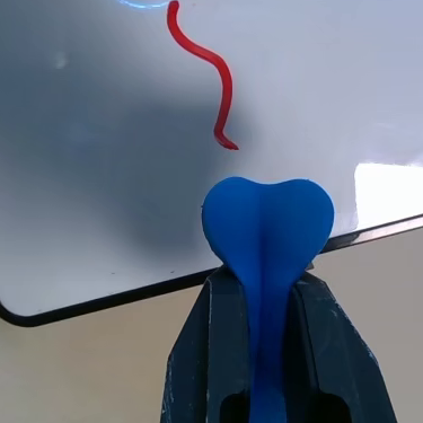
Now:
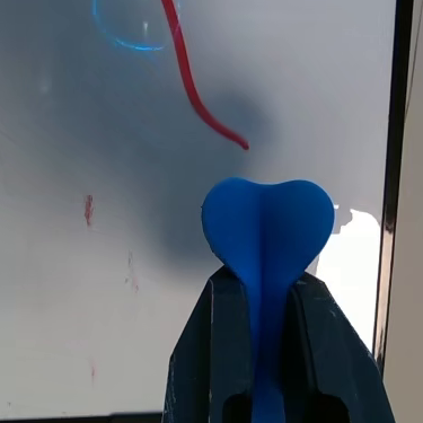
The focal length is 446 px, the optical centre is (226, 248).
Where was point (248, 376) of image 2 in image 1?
on the gripper
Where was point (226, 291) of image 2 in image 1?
on the gripper
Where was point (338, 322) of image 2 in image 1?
on the gripper
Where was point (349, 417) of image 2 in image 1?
on the gripper
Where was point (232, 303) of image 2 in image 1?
on the gripper
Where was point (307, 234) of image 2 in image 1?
on the gripper
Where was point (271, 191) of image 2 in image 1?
on the gripper
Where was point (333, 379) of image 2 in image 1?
on the gripper
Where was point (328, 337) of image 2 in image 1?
on the gripper
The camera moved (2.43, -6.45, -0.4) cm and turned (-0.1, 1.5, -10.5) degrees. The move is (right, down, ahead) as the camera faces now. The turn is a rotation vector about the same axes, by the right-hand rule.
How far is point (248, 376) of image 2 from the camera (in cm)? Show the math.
In image 1: it moves with the camera, so can't triangulate
Depth by eye ≈ 7.9 cm
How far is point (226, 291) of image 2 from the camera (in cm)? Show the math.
In image 1: it moves with the camera, so can't triangulate
Depth by eye ≈ 9.9 cm
